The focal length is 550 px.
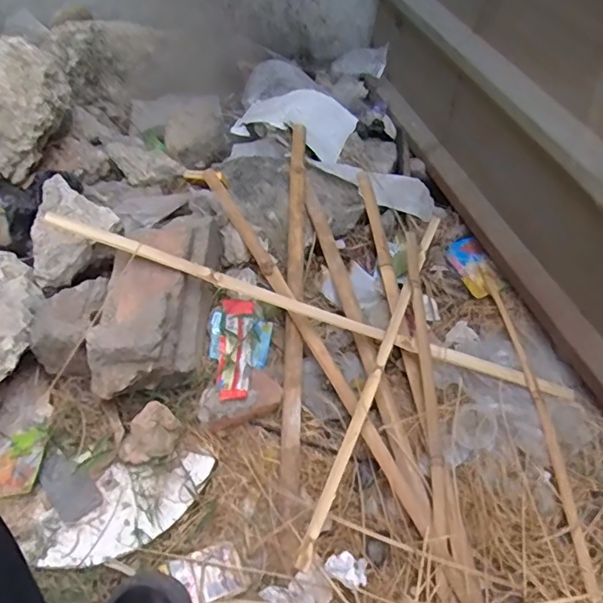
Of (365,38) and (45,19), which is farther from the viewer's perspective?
(365,38)

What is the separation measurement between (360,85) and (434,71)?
234 millimetres

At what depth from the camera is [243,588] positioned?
74.6cm

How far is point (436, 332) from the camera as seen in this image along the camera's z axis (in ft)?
3.412

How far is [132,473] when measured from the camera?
827mm

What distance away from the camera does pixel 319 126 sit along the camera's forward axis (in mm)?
1301

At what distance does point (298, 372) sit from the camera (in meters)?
0.914

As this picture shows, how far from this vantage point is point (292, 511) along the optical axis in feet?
2.610

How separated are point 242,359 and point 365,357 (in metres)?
0.207

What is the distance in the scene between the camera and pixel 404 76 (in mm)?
1371

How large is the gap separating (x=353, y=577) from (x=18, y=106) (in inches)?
38.71

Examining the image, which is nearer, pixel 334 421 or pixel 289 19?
pixel 334 421

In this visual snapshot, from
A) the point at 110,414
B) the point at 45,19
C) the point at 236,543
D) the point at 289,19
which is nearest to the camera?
the point at 236,543

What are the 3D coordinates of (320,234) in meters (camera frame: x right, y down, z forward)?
(0.037, -0.130, 1.062)

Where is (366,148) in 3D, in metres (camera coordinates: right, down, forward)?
(0.153, -0.358, 1.276)

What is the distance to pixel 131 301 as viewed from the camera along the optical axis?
2.887ft

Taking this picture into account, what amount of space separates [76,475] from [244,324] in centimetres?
35.5

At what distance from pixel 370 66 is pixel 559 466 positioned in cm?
110.1

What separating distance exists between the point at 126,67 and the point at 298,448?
102.5 centimetres

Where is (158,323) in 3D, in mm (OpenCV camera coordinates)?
(-215, 33, 821)

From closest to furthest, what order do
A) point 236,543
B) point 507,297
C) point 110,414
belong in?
point 236,543 → point 110,414 → point 507,297

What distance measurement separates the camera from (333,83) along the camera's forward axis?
148.3 cm
